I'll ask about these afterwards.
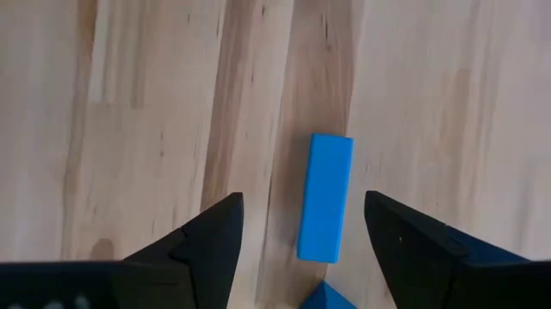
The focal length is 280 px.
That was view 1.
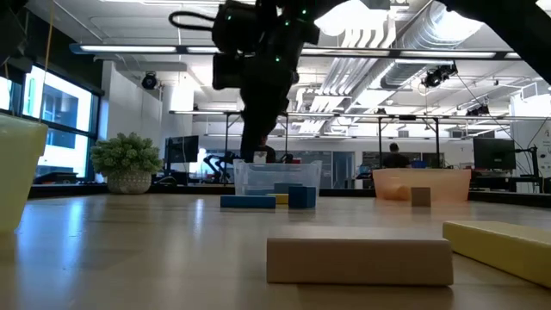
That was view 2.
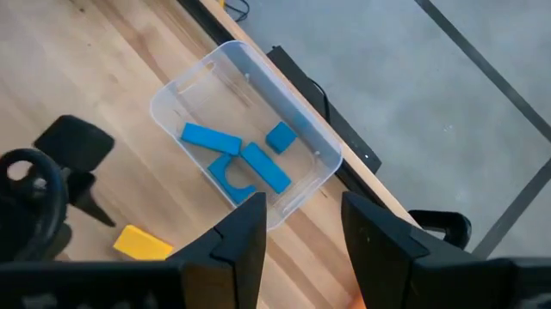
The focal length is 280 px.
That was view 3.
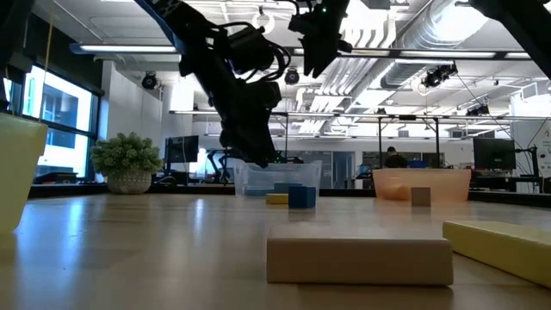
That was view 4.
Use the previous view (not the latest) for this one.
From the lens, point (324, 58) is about 149.9 centimeters away.
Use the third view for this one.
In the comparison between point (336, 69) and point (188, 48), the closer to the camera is point (188, 48).
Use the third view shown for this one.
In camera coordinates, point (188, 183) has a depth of 37.0 centimeters.
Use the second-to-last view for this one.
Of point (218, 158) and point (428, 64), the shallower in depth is point (218, 158).
